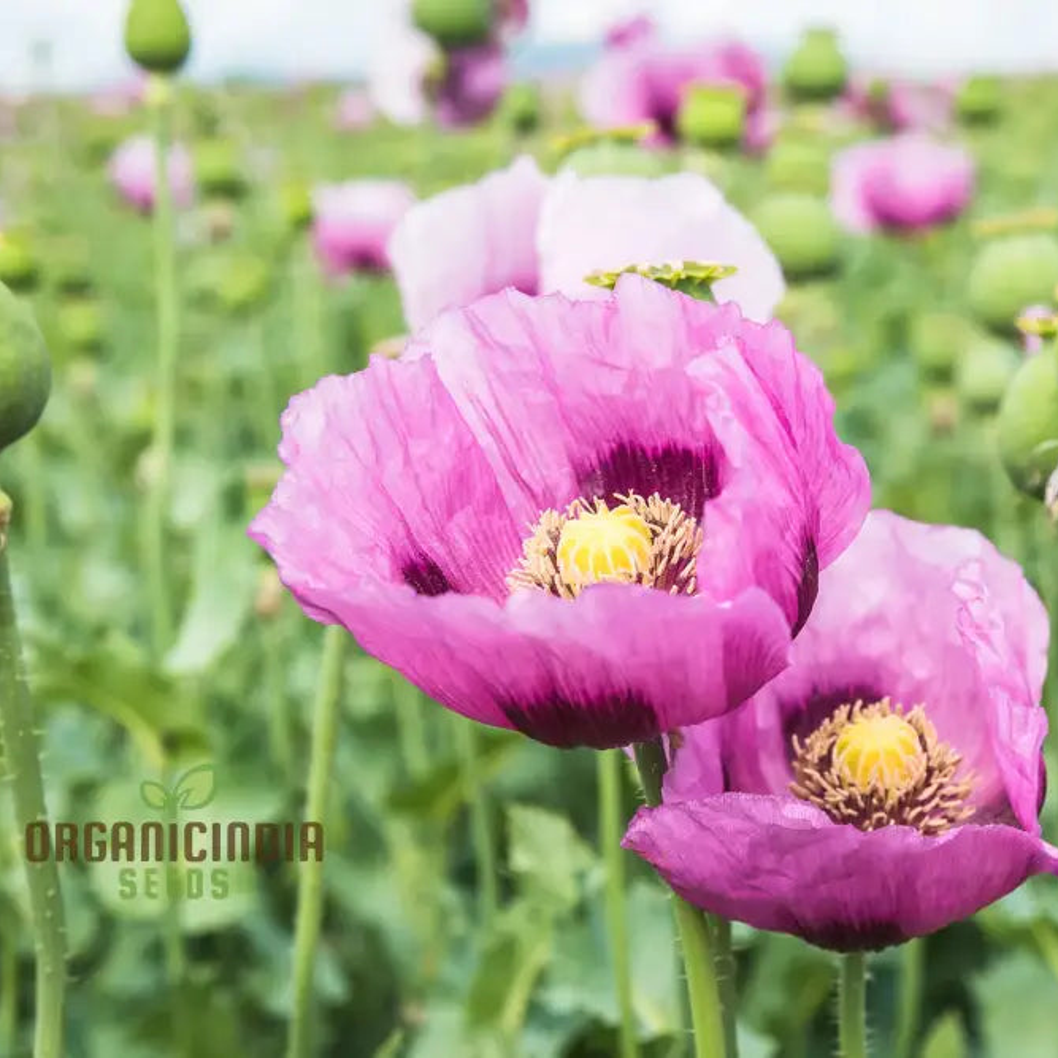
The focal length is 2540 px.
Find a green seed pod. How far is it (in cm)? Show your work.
Pixel: (1036, 422)
Endpoints: (1028, 494), (1046, 349)
Size in the image = √((1046 - 1028)² + (494 - 349)²) = 146 px
Physical size ≈ 3.1 cm
Distance from the camera = focal length · physical size / size in the image = 2540 · 3.1 / 146 = 53.9 cm
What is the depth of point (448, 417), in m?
0.472
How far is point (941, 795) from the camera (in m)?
0.510
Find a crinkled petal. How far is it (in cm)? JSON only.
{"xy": [833, 870], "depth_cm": 43.8}
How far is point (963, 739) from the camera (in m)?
0.520
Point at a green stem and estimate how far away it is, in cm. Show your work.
Pixel: (162, 367)
Endpoints: (157, 647), (167, 81)
Size in the image = √((167 - 157)² + (647 - 81)²) = 566 px
Physical size ≈ 18.3 cm
Distance from the camera = focal length · physical size / size in the image = 2540 · 18.3 / 566 = 82.1 cm
